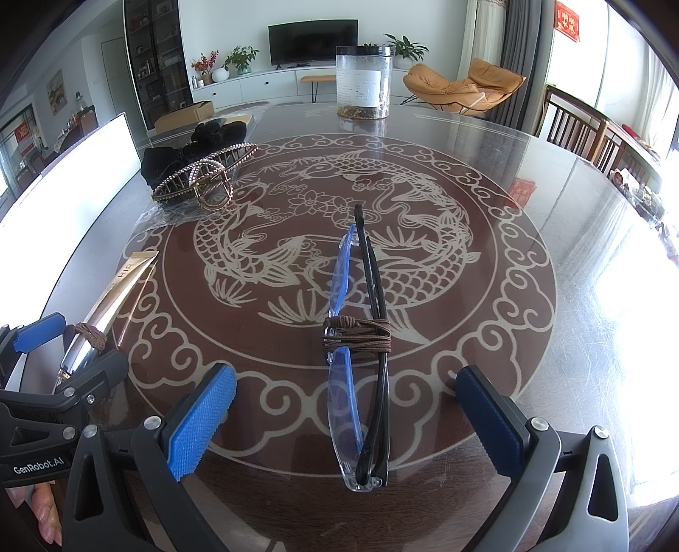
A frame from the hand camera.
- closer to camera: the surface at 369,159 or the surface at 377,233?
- The surface at 377,233
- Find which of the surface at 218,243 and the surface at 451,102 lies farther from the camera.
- The surface at 451,102
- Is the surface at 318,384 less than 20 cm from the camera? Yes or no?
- Yes
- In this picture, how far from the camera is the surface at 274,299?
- About 13.8 cm
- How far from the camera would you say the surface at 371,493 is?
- About 8.2 cm
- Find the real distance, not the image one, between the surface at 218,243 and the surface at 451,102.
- About 178.9 cm
